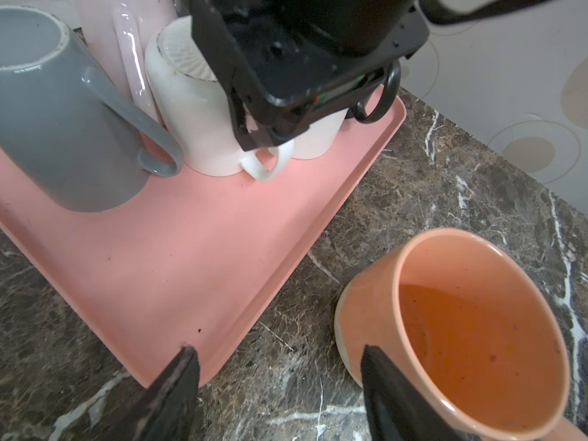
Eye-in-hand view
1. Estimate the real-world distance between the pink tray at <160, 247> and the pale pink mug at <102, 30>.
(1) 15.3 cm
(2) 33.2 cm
(1)
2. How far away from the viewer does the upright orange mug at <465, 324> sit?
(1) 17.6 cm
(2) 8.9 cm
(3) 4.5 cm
(1)
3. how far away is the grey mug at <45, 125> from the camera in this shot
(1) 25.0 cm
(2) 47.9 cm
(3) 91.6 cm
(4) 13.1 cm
(4)
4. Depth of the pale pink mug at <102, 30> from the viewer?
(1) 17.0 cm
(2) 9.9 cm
(1)
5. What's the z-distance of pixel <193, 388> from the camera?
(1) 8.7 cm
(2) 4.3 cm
(1)
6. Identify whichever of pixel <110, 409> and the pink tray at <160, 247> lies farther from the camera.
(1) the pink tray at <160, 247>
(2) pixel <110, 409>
(1)
